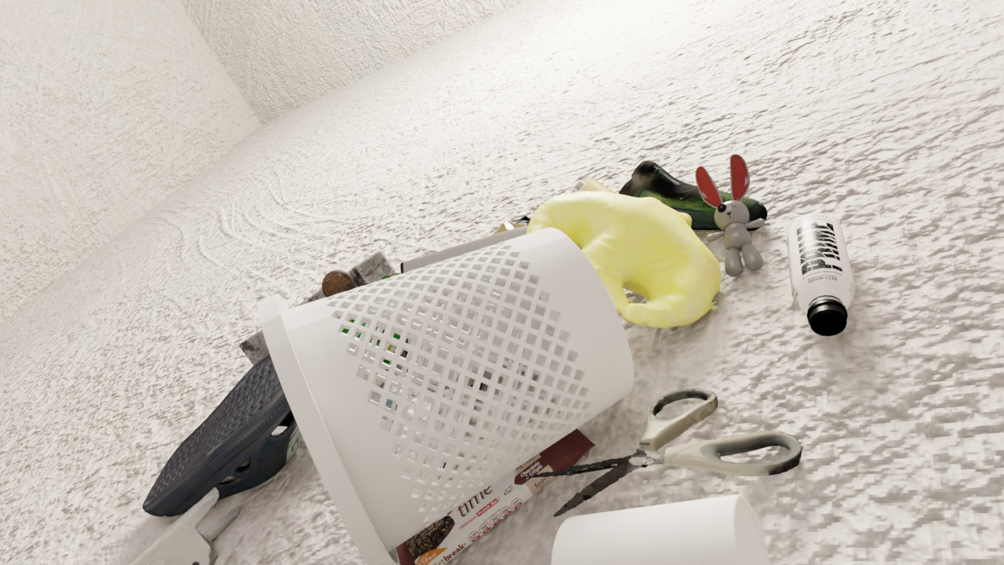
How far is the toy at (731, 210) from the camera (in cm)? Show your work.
Opposite edges: (699, 166), (736, 276)
Actual size parallel to the image plane ≈ 10.0 cm
Size in pixels = √((736 − 699)² + (276 − 166)²) = 116 px
Focal length ≈ 720 px
Depth = focal length × actual size ÷ size in pixels = 720 × 10.0 ÷ 116 = 62.1 cm
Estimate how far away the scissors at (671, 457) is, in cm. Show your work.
Opposite edges: (537, 476), (779, 432)
Actual size parallel to the image plane ≈ 15.0 cm
Size in pixels = √((779 − 537)² + (476 − 432)²) = 246 px
Depth = focal length × actual size ÷ size in pixels = 720 × 15.0 ÷ 246 = 43.9 cm
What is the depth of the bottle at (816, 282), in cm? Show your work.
Opposite edges: (813, 214), (829, 336)
Actual size parallel to the image plane ≈ 8.8 cm
Size in pixels = √((829 − 813)² + (336 − 214)²) = 123 px
Depth = focal length × actual size ÷ size in pixels = 720 × 8.8 ÷ 123 = 51.5 cm
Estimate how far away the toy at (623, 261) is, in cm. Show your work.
Opposite edges: (558, 195), (699, 319)
Actual size parallel to the image plane ≈ 15.8 cm
Size in pixels = √((699 − 558)² + (319 − 195)²) = 188 px
Depth = focal length × actual size ÷ size in pixels = 720 × 15.8 ÷ 188 = 60.5 cm
